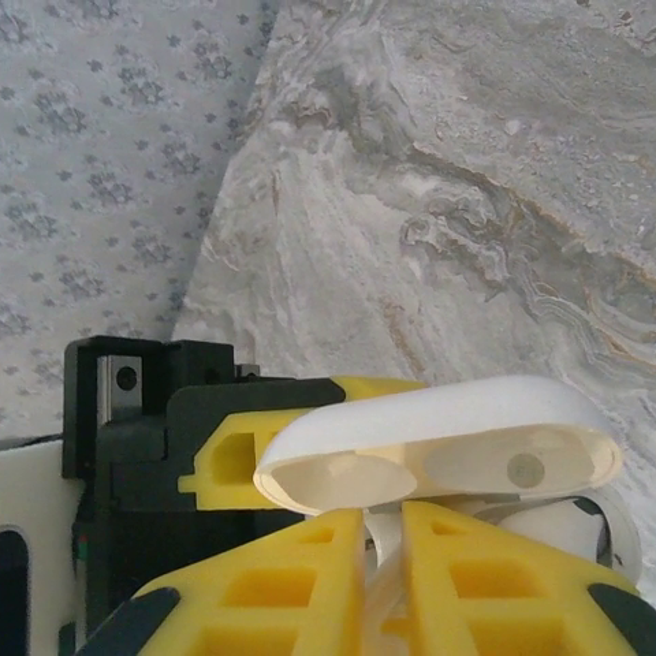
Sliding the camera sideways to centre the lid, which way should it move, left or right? right
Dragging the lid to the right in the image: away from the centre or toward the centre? away from the centre
